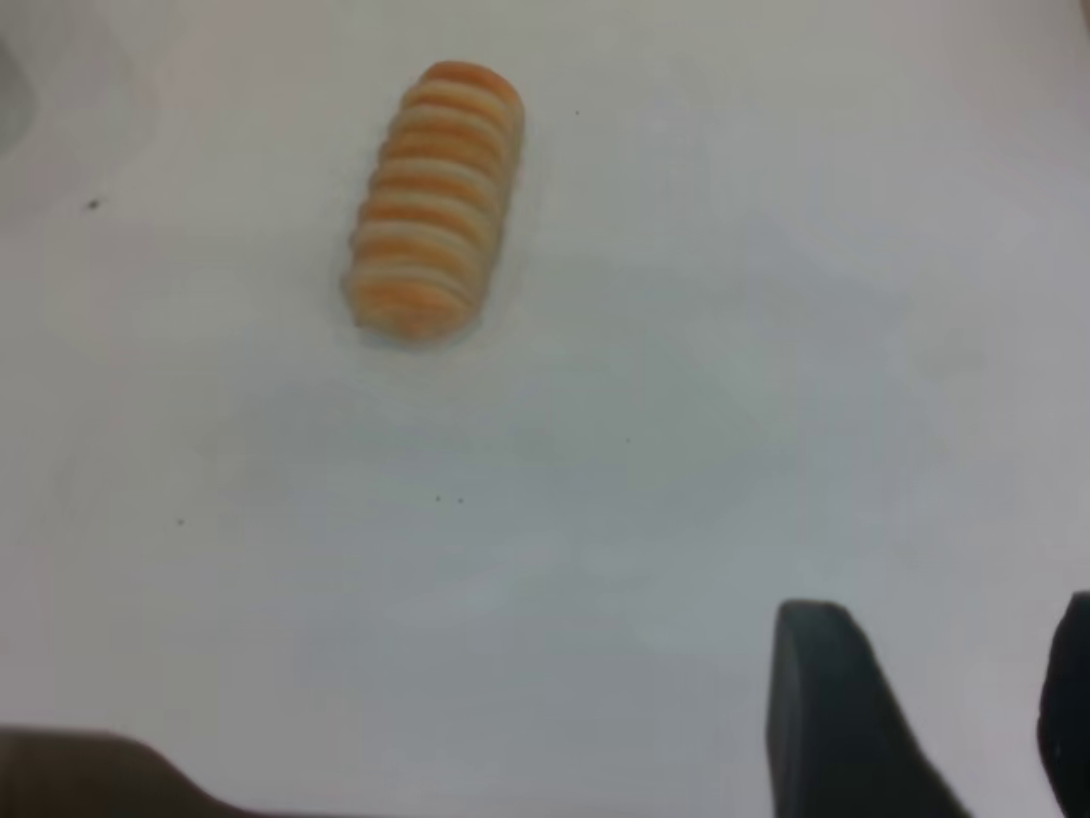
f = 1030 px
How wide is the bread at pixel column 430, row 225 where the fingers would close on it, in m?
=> 0.061 m.
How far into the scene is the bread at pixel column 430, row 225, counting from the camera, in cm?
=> 44.8 cm.
